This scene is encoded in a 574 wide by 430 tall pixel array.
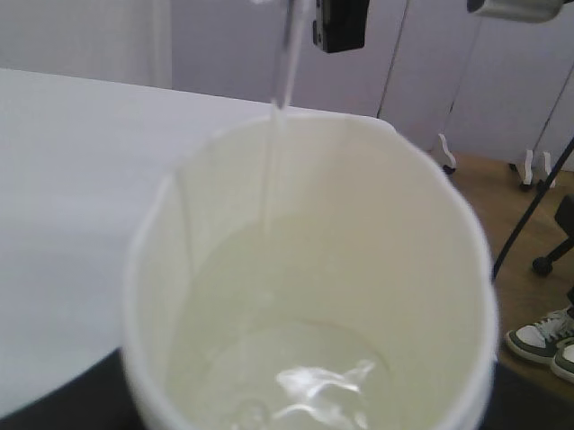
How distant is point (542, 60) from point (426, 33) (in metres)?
0.422

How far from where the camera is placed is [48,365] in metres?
0.207

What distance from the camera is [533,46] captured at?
1.419 m

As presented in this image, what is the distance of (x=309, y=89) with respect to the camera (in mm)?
1380

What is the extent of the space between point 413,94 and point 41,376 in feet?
4.762

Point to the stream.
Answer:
[273,152]

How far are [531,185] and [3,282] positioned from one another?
1754 millimetres

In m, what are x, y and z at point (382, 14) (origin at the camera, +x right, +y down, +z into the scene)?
(0.279, -0.584, 1.281)

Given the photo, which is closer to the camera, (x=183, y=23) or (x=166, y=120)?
(x=166, y=120)

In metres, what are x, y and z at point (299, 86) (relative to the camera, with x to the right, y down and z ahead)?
(0.038, -0.401, 1.371)

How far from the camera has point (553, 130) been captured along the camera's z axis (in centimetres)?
160.8

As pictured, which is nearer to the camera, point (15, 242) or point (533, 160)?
point (15, 242)

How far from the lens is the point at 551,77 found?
1489 millimetres

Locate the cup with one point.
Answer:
(431, 269)

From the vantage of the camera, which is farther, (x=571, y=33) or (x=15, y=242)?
(x=571, y=33)

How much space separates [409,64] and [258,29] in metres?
0.501

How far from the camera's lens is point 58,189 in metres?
0.318

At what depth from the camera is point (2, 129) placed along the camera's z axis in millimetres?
378

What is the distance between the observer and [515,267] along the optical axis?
4.163ft
